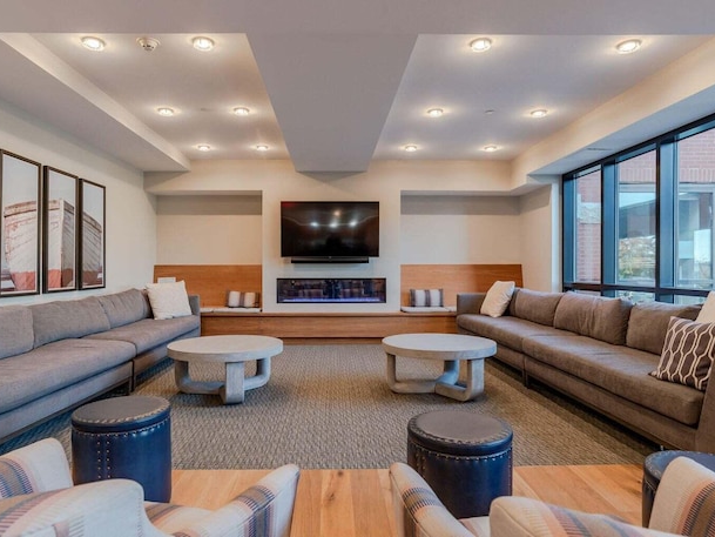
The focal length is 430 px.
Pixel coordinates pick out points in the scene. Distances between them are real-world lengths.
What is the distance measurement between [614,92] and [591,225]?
2.07 metres

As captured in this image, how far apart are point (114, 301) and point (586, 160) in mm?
5681

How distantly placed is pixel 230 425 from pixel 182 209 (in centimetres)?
477

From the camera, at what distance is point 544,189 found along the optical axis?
6185mm

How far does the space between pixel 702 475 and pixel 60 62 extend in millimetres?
4218

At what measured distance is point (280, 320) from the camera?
19.9 ft

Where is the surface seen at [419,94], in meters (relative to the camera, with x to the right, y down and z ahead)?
(0.57, -1.59, 3.90)

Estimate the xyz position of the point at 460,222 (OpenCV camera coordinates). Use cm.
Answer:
(171, -76, 706)

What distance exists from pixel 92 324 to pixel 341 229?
336cm

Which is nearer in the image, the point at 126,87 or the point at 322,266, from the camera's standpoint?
the point at 126,87

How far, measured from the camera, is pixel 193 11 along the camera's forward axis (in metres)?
2.22

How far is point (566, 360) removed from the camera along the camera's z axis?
10.5ft

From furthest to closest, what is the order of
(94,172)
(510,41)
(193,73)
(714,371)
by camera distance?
1. (94,172)
2. (193,73)
3. (510,41)
4. (714,371)

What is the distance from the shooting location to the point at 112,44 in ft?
9.72

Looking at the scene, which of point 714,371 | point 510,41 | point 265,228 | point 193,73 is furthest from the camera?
point 265,228

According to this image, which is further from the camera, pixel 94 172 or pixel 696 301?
pixel 94 172

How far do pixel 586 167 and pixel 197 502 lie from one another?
5518 millimetres

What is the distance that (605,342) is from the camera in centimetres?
364

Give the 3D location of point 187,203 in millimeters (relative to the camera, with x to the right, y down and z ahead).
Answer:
(-2723, -1033, 6835)

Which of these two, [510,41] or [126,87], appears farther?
[126,87]

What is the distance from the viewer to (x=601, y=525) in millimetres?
533

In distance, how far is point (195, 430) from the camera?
9.48ft

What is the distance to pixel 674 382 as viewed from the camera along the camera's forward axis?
2.40 m
